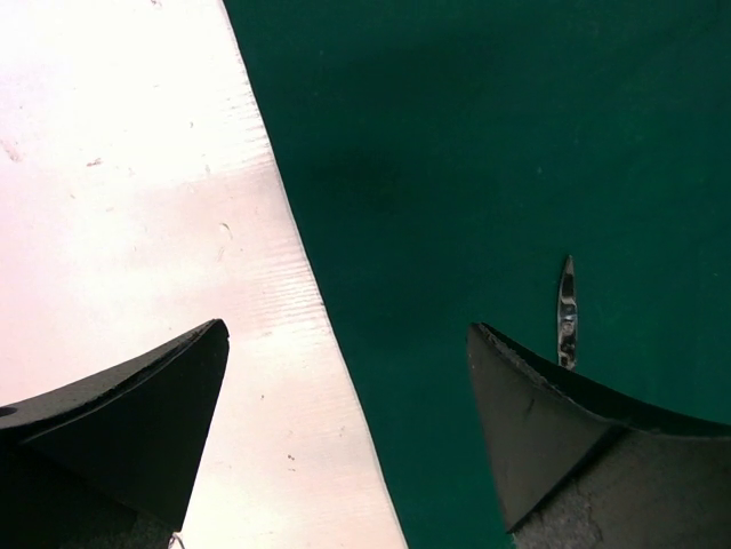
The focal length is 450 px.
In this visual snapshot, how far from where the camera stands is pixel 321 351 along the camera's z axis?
274 millimetres

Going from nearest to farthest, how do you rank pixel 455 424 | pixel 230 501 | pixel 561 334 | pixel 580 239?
pixel 580 239
pixel 561 334
pixel 455 424
pixel 230 501

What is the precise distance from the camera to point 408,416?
29.1 cm

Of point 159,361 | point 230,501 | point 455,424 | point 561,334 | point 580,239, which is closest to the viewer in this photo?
point 159,361

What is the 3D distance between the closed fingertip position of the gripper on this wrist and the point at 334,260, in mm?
107

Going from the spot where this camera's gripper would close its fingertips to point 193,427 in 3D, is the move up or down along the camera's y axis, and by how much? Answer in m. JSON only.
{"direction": "down", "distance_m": 0.023}

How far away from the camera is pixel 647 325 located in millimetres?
269

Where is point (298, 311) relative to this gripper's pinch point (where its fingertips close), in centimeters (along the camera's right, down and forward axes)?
(-3.3, 0.2, 11.5)

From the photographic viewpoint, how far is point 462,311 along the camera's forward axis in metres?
0.26

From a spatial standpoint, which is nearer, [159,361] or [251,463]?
[159,361]

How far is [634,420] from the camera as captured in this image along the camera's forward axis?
0.232 ft

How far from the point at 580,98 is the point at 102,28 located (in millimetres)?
235

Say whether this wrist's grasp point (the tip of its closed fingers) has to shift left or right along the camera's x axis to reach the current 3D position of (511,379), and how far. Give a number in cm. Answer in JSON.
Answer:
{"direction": "right", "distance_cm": 4.0}

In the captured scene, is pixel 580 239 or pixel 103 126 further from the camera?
pixel 580 239

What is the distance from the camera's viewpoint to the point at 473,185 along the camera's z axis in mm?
238

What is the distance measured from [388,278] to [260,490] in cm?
18.2

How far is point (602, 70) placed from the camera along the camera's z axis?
218 mm

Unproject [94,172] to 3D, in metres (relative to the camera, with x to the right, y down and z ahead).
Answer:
(-0.141, -0.056, 0.233)

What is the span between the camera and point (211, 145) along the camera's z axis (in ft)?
0.75

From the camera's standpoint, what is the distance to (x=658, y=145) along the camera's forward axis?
23.2 centimetres

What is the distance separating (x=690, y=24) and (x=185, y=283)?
289 millimetres

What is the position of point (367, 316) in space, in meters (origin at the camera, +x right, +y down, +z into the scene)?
(0.002, 0.021, 0.264)

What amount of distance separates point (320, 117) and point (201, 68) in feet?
0.20

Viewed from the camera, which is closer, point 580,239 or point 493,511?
point 580,239

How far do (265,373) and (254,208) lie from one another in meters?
0.10

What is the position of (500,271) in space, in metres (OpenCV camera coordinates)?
(0.078, -0.005, 0.255)

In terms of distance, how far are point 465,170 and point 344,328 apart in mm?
112
